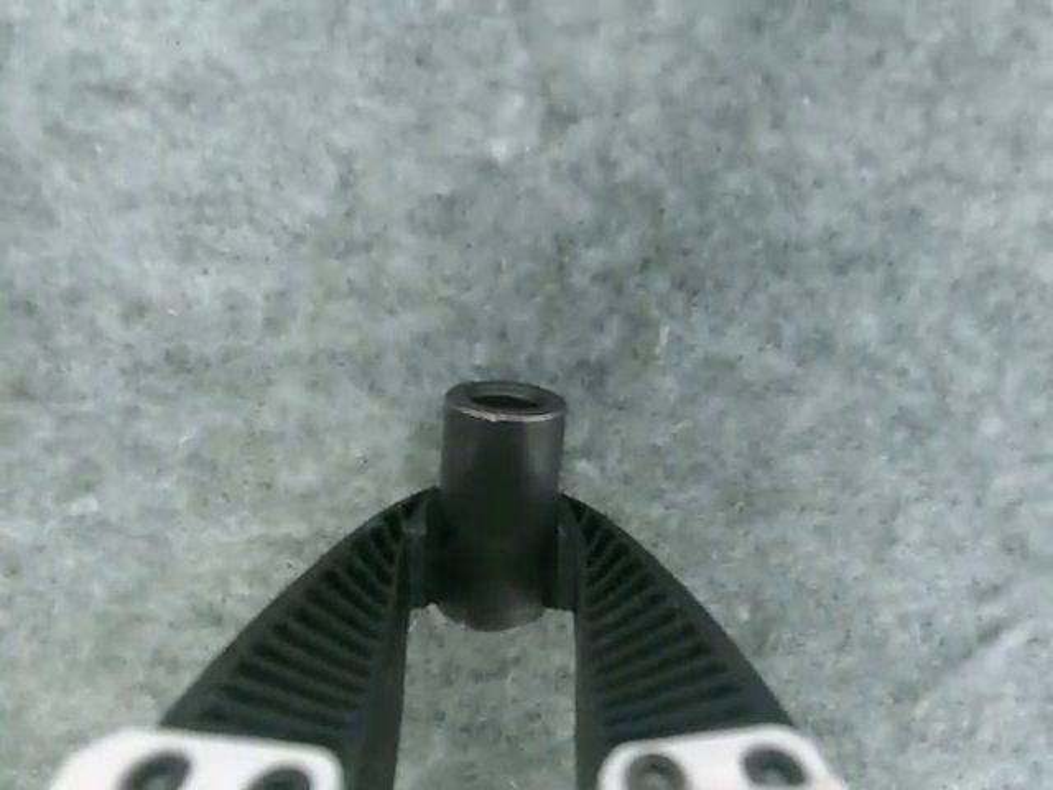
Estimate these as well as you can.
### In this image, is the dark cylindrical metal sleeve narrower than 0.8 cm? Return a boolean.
False

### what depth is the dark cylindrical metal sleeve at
Approx. 10.9 cm

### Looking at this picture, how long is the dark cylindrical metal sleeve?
Approx. 3.9 cm

